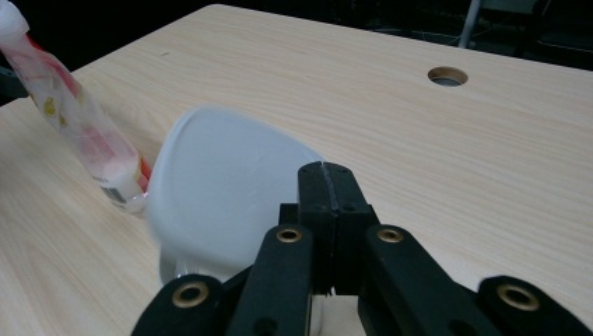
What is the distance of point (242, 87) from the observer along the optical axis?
43.1cm

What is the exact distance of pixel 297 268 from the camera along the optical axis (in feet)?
0.20

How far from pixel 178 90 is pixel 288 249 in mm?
433

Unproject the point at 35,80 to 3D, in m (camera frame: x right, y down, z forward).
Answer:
(-0.173, -0.058, 0.200)

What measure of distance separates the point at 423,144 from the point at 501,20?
1765mm

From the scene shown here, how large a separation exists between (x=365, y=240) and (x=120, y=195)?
0.800ft

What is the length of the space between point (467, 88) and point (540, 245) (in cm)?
21.5

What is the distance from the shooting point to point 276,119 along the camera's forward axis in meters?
0.37

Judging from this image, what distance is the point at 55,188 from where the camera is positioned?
0.33 m

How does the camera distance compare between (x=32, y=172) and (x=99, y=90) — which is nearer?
(x=32, y=172)

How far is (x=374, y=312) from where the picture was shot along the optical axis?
72 millimetres

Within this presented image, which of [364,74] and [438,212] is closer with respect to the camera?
[438,212]

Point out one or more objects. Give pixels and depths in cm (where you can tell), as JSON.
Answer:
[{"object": "pouch", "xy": [69, 119], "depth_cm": 22.0}, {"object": "white lid", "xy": [224, 182]}]

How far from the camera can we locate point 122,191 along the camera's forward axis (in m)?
0.25

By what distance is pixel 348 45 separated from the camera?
0.48m

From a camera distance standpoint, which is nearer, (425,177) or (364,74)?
(425,177)

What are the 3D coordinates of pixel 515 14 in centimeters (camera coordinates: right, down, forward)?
(111.6, -77.7, 153.5)

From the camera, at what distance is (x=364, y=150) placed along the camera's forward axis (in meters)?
0.32
